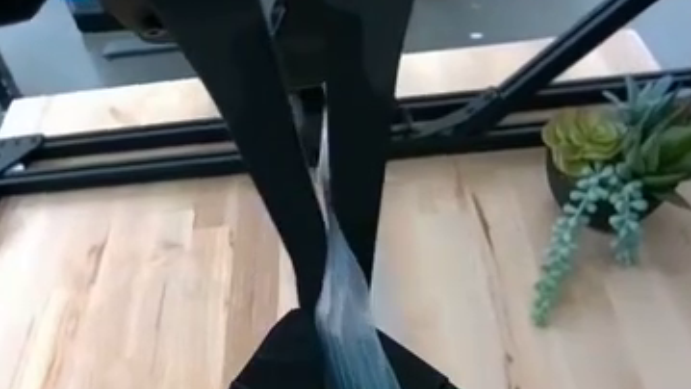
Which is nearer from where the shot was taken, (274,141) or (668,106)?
(274,141)

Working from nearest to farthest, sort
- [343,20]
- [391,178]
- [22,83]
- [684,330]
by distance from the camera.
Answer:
[343,20], [684,330], [391,178], [22,83]

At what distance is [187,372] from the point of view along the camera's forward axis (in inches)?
19.34

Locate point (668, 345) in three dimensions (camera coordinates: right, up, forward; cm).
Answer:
(23.7, -11.3, 48.7)

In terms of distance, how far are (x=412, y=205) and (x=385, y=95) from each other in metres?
0.501

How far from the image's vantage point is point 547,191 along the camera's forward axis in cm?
60.3

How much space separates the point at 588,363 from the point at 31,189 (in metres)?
0.569

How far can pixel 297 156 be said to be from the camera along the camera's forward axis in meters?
0.107

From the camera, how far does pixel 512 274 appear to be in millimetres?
541

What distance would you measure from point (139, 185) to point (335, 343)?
0.610 m

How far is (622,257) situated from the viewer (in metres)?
0.536

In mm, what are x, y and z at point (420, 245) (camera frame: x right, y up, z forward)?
(65, -46, 569)

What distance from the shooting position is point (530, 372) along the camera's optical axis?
0.477 m

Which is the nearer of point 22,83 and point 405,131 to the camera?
point 405,131

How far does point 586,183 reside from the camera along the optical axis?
0.522 metres

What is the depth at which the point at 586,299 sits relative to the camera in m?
0.520

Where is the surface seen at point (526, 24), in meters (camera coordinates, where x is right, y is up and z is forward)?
(0.626, 0.596, 2.319)

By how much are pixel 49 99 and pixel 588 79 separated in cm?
64.2

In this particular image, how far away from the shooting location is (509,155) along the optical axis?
2.108ft

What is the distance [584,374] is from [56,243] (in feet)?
1.614

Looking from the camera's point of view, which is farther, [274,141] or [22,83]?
[22,83]

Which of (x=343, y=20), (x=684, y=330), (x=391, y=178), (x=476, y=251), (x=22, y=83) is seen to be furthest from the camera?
(x=22, y=83)

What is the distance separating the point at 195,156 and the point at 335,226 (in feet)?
1.878
